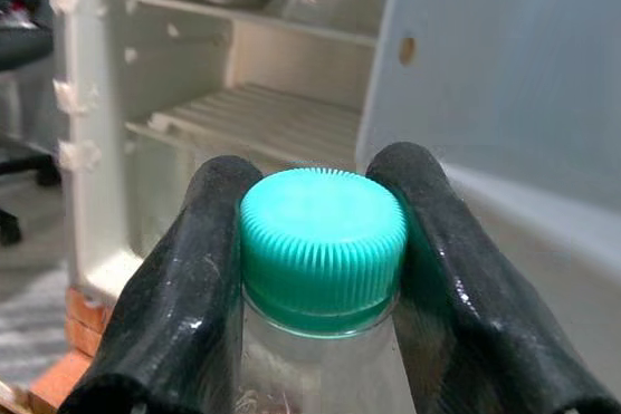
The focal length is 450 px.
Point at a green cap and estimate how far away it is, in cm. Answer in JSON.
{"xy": [323, 229], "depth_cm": 7.0}
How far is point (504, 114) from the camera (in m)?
0.26
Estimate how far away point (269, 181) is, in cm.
8.3
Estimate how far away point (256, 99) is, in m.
0.77
